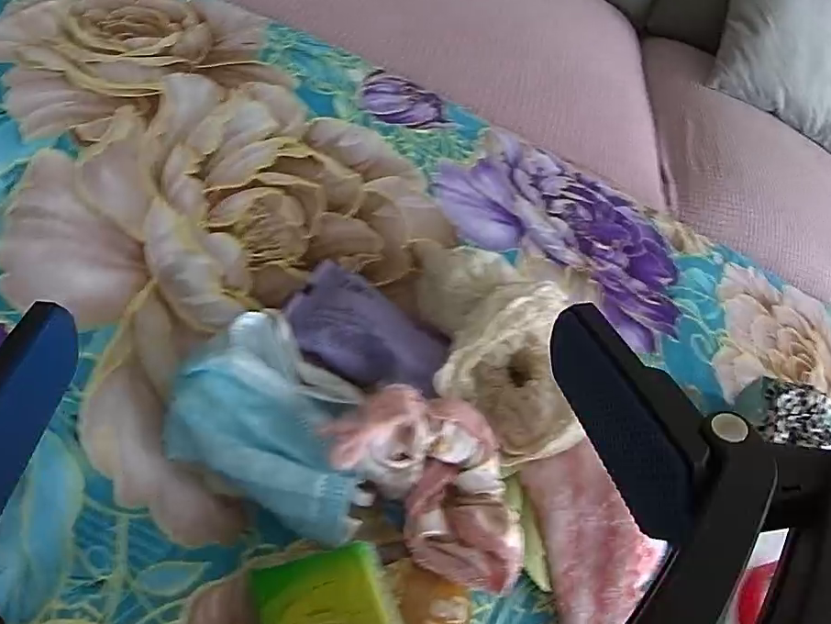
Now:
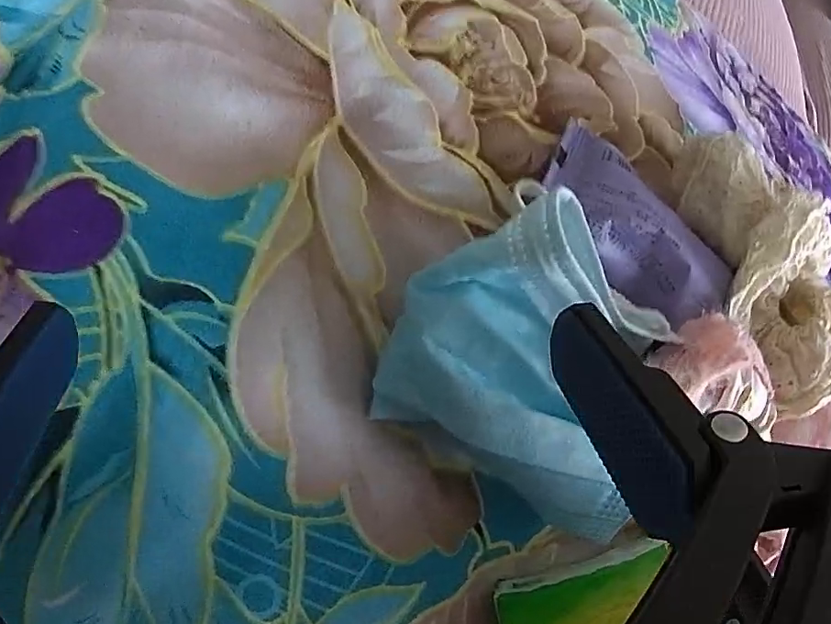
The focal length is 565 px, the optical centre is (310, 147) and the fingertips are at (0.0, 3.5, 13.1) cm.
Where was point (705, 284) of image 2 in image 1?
[415, 364]
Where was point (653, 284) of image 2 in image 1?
[376, 368]
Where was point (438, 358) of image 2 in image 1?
[185, 416]
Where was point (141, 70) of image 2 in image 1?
[29, 258]
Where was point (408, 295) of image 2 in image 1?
[174, 383]
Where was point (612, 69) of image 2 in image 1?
[386, 211]
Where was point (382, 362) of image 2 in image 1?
[165, 424]
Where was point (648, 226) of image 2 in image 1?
[357, 329]
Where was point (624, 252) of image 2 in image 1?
[344, 349]
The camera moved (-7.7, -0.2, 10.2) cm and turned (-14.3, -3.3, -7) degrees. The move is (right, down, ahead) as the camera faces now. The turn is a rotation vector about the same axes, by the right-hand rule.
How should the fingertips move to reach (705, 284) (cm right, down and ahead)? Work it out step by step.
In image 1: (415, 364)
Lens distortion: too large to triangulate
Estimated depth ≈ 14.9 cm
Right of the camera ≈ 13.1 cm
Down from the camera ≈ 4.5 cm
Offset = (right, down, depth) - fingertips = (13.1, 4.5, 14.9) - (0.0, 3.5, 13.1) = (13.1, 1.0, 1.8) cm
Is that point where the fingertips would close? no
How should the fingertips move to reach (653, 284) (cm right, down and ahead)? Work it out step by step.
In image 1: (376, 368)
Lens distortion: too large to triangulate
Estimated depth ≈ 15.8 cm
Right of the camera ≈ 11.4 cm
Down from the camera ≈ 4.5 cm
Offset = (right, down, depth) - fingertips = (11.4, 4.5, 15.8) - (0.0, 3.5, 13.1) = (11.4, 1.0, 2.7) cm
Is that point where the fingertips would close? no
